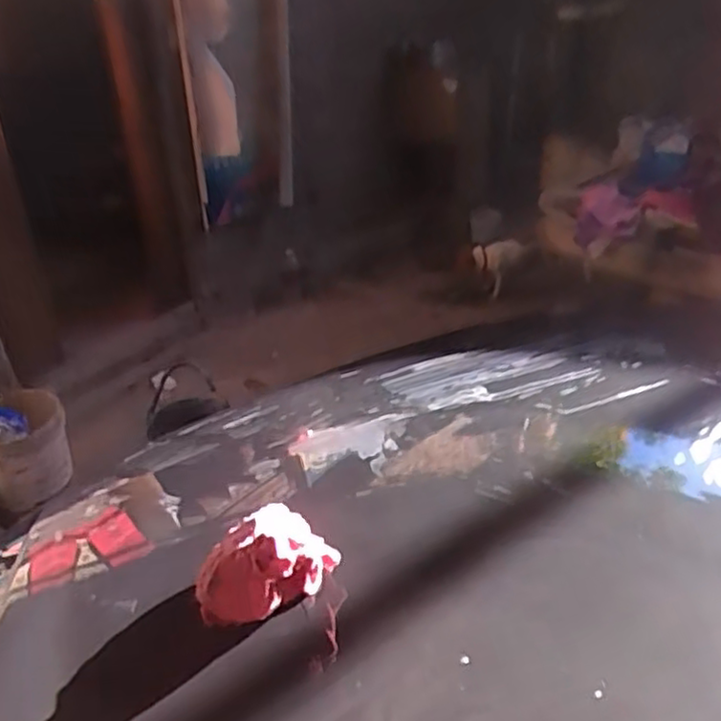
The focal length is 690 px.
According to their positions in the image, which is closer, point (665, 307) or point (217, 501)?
point (217, 501)

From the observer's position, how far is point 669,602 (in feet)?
1.774

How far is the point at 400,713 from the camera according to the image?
476 mm

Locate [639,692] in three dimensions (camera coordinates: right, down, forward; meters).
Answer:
(0.192, 0.229, 0.473)

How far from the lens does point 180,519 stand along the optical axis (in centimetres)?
127.8

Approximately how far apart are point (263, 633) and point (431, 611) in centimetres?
13.9

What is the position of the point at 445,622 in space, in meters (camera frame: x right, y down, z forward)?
(0.066, 0.205, 0.538)

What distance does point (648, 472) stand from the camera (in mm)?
673

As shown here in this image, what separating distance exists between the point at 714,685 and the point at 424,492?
868mm

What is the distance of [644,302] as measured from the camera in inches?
68.09

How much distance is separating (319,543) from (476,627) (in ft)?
0.475

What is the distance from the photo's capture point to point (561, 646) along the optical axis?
20.05 inches

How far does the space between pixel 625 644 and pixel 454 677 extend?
5.16 inches

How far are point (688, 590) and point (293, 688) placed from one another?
1.054 feet

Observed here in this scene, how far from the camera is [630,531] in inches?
24.01

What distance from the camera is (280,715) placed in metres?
0.495

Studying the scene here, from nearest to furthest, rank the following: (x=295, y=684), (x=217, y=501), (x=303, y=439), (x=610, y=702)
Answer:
(x=610, y=702) → (x=295, y=684) → (x=303, y=439) → (x=217, y=501)

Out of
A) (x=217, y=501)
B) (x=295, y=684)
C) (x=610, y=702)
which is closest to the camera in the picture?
(x=610, y=702)

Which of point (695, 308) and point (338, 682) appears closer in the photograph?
point (338, 682)

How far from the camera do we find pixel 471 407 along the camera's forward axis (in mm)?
851

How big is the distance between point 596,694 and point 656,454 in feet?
0.987

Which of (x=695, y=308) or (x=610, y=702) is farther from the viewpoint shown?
(x=695, y=308)

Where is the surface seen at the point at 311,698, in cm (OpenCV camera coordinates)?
(-3.6, 24.8, 50.2)
